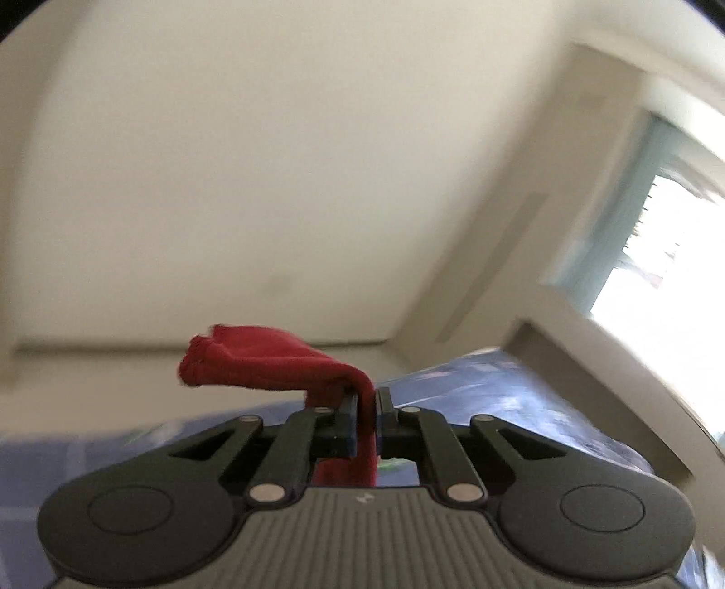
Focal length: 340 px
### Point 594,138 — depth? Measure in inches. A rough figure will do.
51 in

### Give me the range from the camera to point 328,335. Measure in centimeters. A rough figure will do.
157 cm

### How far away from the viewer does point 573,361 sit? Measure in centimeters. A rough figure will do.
152 cm

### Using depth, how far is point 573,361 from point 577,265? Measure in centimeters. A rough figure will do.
62 cm

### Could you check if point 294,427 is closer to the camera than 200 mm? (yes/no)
yes

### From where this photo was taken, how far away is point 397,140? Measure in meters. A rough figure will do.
1.10 m

